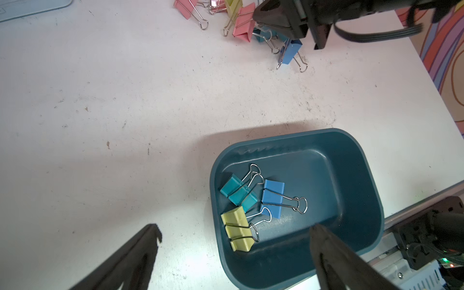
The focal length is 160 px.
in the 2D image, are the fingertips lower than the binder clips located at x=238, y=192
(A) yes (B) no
A
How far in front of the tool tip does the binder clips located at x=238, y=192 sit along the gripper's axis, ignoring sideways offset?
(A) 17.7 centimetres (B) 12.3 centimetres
B
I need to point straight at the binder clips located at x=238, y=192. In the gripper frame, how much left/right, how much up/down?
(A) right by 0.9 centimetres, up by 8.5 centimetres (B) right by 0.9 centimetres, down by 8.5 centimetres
B
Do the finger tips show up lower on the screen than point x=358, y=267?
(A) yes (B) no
B
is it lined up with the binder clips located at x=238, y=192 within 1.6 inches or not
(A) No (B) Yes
A
